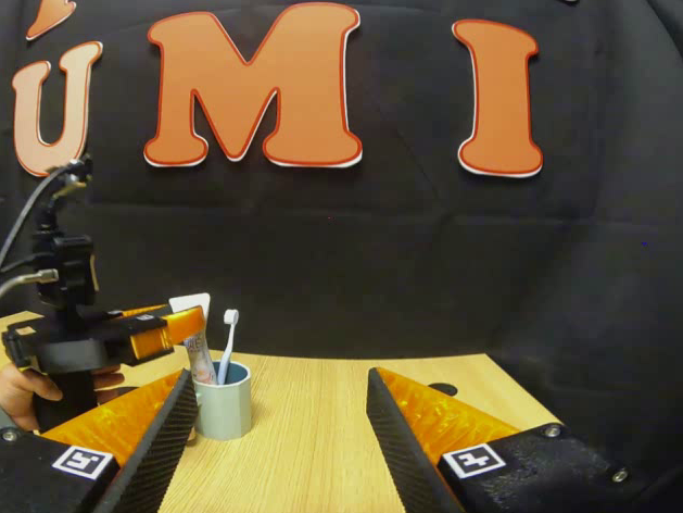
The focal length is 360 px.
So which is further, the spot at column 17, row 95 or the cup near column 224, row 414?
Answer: spot at column 17, row 95
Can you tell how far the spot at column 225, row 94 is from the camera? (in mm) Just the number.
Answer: 460
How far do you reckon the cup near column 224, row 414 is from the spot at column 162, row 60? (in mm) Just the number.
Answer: 614
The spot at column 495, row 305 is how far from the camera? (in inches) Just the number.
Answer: 23.2
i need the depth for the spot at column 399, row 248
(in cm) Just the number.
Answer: 55.1
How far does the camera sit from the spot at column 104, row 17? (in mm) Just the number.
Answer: 406
